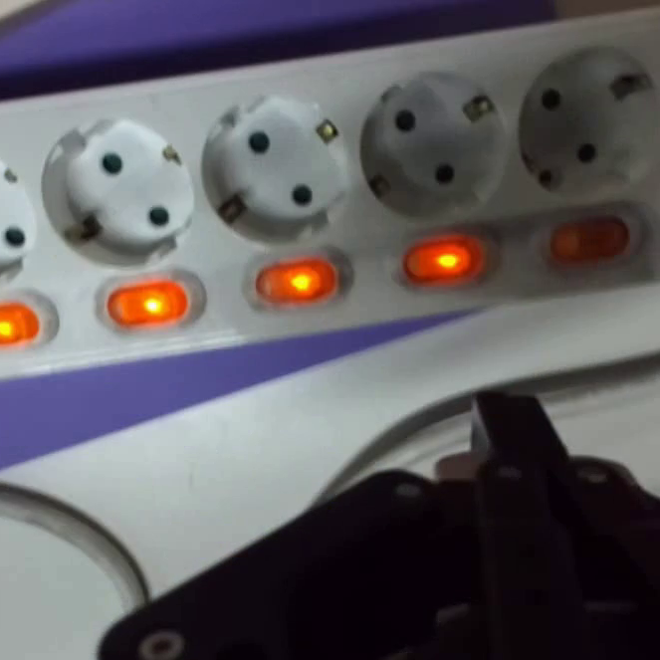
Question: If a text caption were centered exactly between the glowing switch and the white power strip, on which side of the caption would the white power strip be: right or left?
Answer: Left

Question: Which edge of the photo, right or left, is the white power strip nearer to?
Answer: Left

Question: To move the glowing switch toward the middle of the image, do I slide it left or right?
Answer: Left

